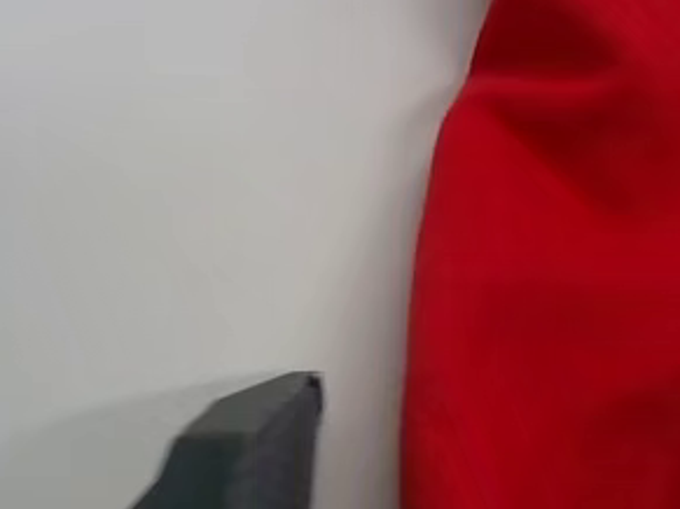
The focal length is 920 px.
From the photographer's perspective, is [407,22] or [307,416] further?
[407,22]

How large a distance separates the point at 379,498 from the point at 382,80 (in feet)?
0.234

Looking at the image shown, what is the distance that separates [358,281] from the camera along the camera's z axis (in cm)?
11.8

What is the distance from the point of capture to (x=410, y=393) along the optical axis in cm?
9.8

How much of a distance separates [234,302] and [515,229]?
3.5 cm

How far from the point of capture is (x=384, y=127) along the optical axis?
0.444ft

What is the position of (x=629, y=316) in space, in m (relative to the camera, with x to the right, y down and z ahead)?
(0.035, 0.007, 0.108)

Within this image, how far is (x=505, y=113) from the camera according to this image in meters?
0.119

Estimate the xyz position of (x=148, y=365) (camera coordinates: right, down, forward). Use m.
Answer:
(-0.022, 0.013, 0.109)

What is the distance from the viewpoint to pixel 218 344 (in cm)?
11.1

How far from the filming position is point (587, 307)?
0.350 ft

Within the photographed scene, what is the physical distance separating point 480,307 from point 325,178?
3.6 cm

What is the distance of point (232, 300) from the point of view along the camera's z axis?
0.377 feet

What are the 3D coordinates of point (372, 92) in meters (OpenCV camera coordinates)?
(0.005, -0.024, 0.140)

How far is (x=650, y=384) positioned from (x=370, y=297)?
3.6cm

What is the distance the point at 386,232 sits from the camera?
0.398 ft

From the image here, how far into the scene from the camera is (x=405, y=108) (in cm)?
13.7

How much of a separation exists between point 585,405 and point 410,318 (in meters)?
0.023
